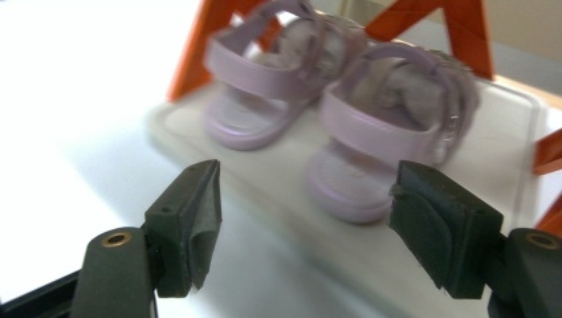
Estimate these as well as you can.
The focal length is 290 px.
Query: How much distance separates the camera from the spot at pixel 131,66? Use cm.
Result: Approximately 26.5 cm.
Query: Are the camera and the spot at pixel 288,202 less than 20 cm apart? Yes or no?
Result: Yes.
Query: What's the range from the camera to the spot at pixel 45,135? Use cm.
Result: Approximately 19.9 cm.
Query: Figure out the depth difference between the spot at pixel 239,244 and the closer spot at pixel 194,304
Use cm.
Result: Approximately 2.2 cm.
